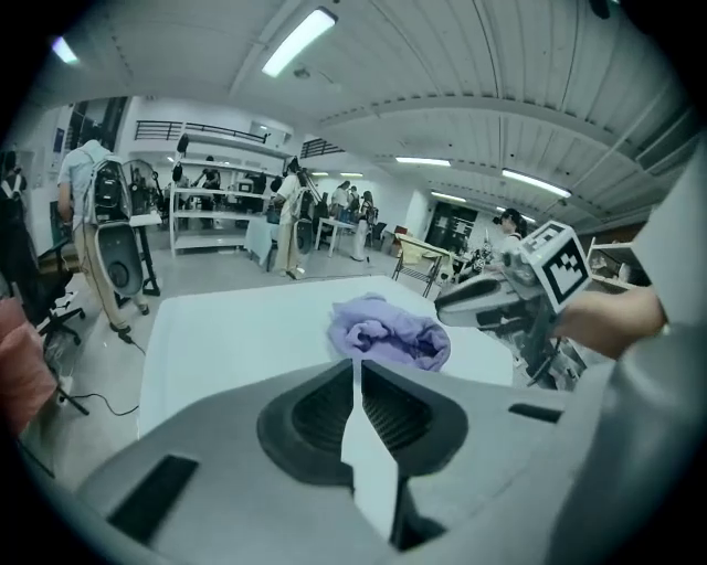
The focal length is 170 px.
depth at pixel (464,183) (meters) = 4.06
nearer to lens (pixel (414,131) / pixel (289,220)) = pixel (289,220)
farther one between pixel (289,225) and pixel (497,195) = pixel (497,195)
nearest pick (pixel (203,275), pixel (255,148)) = pixel (203,275)
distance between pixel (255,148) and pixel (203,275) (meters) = 2.19
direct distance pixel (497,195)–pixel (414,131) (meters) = 3.44
